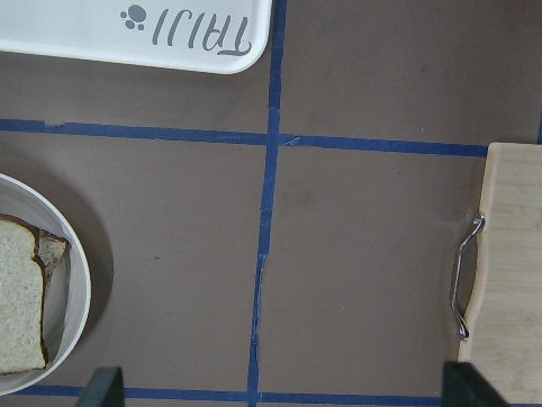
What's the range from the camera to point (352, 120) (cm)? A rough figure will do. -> roughly 44 centimetres
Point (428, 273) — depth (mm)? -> roughly 479 millimetres
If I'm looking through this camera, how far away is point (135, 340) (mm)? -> roughly 468 millimetres
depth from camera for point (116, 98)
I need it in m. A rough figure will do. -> roughly 0.42 metres
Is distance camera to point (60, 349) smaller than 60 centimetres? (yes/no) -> yes
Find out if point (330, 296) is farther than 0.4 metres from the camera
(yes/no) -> yes
